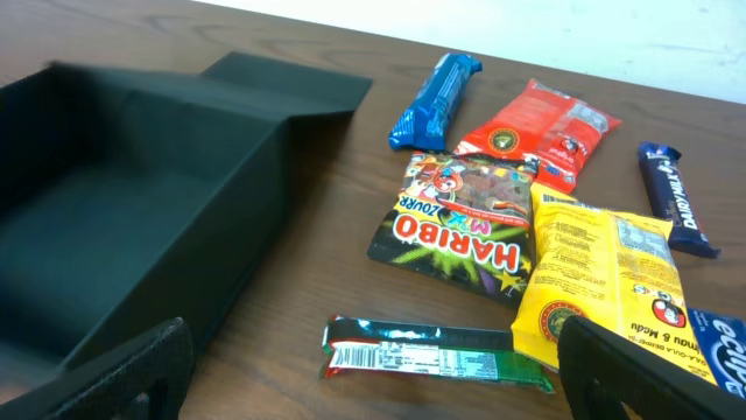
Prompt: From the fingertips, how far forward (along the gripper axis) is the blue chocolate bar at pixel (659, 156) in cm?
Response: 29.3 centimeters

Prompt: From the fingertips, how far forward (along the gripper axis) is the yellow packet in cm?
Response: 13.4 centimeters

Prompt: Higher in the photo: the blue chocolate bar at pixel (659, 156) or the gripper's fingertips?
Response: the blue chocolate bar at pixel (659, 156)

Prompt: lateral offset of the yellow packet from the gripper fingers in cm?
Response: 15.3 centimeters to the right

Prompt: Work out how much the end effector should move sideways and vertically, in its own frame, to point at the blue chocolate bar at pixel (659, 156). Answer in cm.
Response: 28.8 centimeters to the right; 3.7 centimeters down

